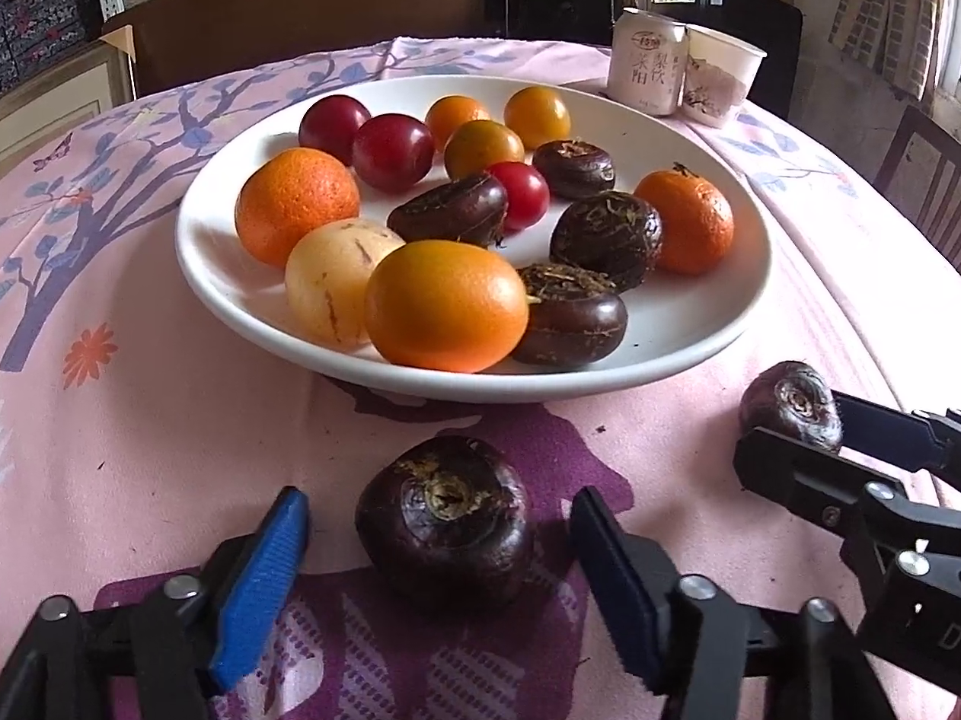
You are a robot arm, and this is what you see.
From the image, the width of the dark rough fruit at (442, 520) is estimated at 1.5 in.
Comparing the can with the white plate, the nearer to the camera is the white plate.
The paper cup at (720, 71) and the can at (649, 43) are 2.6 in apart.
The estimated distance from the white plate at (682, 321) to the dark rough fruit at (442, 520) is 4.4 in.
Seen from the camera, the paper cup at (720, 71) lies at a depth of 10.5 in.
